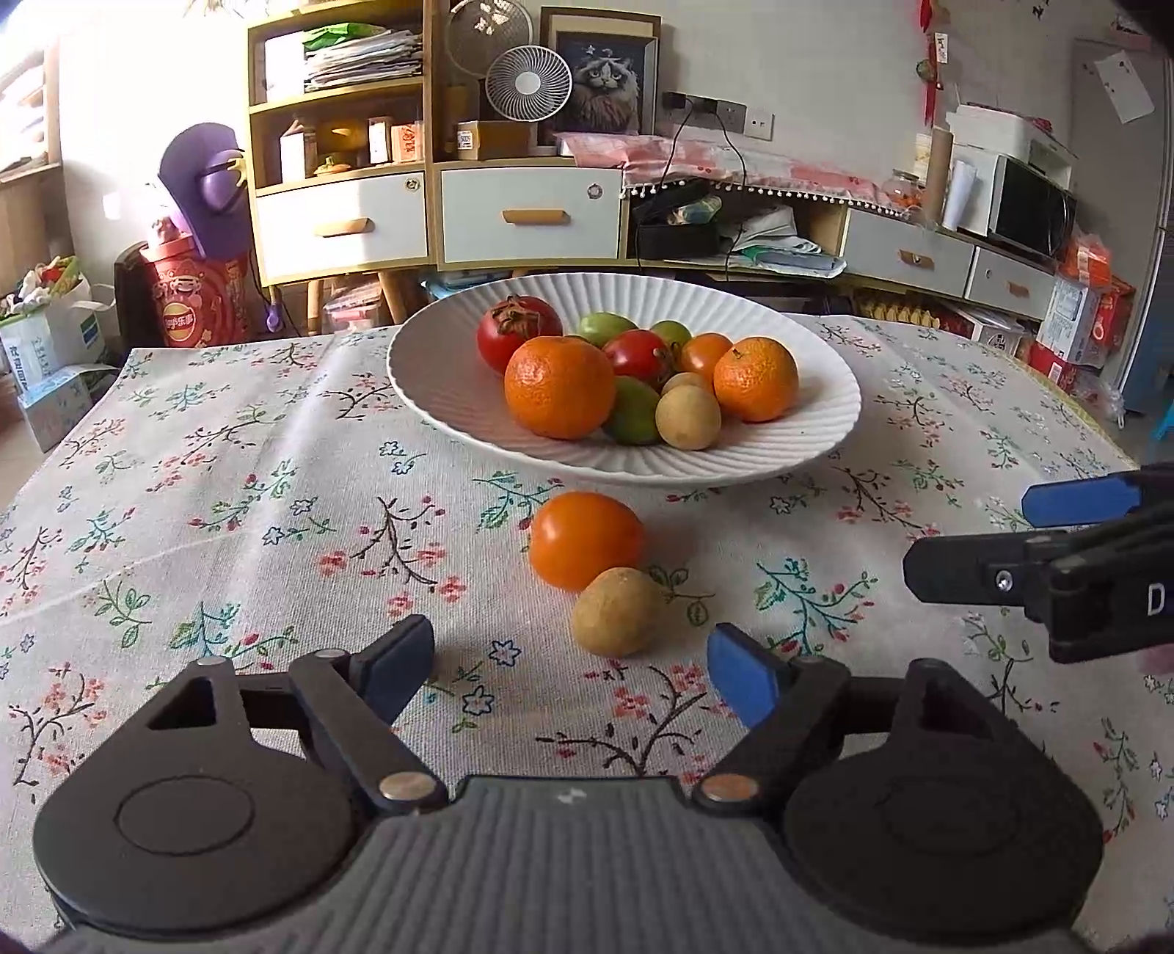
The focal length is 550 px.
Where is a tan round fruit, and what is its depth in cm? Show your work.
Location: (613, 617)
Edge pixels: (603, 656), (628, 568)
Apparent span = sqrt((628 - 603)^2 + (656 - 568)^2) = 91 px
Actual span ≈ 2.6 cm
Depth = focal length * actual span / apparent span = 550 * 2.6 / 91 = 15.7 cm
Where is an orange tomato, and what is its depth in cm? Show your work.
Location: (580, 534)
Edge pixels: (529, 560), (634, 515)
Apparent span = sqrt((634 - 529)^2 + (560 - 515)^2) = 114 px
Actual span ≈ 3.5 cm
Depth = focal length * actual span / apparent span = 550 * 3.5 / 114 = 16.9 cm
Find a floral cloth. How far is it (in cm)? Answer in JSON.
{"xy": [254, 505], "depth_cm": 20.3}
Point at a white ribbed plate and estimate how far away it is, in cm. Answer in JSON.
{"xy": [438, 372], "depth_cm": 22.5}
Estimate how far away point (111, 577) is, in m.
0.162
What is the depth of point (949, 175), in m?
0.987
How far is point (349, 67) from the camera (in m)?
0.714
